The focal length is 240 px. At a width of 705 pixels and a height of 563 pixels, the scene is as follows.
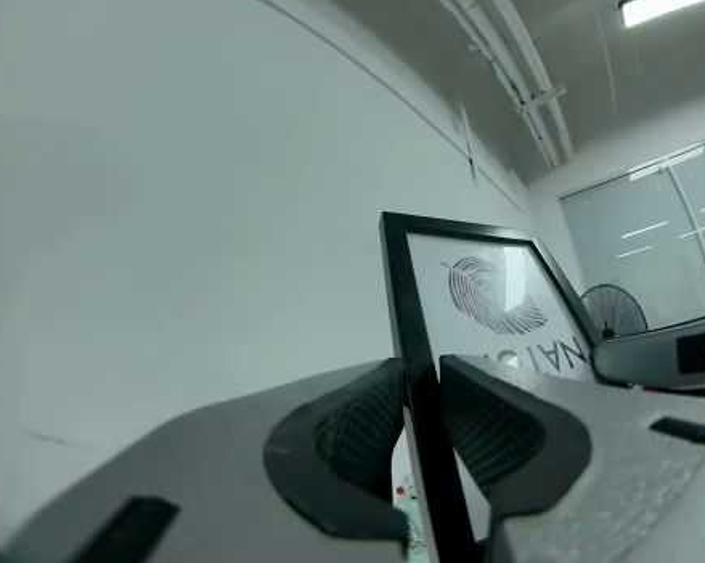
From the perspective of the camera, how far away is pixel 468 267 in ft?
0.467

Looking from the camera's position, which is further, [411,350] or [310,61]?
[310,61]

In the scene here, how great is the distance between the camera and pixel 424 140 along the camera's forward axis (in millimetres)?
878

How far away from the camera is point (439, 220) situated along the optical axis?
0.505 ft

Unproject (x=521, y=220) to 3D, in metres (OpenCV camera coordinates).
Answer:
(1.326, -0.462, 1.579)

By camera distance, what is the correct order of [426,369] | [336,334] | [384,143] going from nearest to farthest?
1. [426,369]
2. [336,334]
3. [384,143]

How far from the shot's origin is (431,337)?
12.4 cm

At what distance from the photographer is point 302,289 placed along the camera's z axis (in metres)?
0.493

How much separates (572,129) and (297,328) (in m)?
3.052

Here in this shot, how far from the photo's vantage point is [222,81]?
0.421 meters

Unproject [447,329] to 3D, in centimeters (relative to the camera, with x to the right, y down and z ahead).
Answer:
(5.0, 2.8, 12.6)

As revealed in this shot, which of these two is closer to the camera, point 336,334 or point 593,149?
point 336,334

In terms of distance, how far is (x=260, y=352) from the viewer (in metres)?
0.430

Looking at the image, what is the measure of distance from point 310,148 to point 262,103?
15.7cm

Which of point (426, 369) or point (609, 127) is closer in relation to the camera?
point (426, 369)

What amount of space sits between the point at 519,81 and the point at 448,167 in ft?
3.277

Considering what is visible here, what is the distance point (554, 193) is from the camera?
174.3cm

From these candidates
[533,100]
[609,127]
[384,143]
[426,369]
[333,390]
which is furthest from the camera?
[609,127]

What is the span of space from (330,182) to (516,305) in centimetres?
53.1

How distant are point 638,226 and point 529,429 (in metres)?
2.544

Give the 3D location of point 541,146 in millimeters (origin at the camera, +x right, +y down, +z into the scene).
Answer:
(1662, -1196, 1524)

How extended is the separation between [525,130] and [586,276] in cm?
181.3

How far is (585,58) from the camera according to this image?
1058 mm
